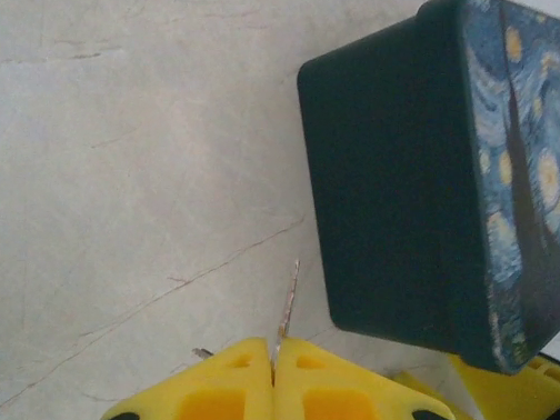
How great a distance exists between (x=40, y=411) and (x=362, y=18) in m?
0.216

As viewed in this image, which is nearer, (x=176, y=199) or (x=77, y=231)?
(x=77, y=231)

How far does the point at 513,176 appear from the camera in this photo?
5.92 inches

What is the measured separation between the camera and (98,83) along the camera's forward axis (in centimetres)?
13.4

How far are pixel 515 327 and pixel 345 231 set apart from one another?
0.069m

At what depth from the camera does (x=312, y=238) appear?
19.2 cm

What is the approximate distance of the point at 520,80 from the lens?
15.8 centimetres

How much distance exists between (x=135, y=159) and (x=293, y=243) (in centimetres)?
7.5

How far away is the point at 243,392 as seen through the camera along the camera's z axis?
71 mm

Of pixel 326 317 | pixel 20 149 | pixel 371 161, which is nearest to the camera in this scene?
pixel 20 149

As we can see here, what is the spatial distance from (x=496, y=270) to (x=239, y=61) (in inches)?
4.67

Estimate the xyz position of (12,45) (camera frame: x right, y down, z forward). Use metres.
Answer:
(-0.075, -0.046, 0.119)

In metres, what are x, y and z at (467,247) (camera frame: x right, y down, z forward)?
(0.059, 0.012, 0.138)

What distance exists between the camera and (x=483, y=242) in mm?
134

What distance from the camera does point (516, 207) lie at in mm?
151

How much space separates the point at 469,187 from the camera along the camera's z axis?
5.30 inches

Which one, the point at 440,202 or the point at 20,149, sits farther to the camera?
the point at 440,202

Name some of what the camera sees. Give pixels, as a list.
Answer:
- key (289, 309)
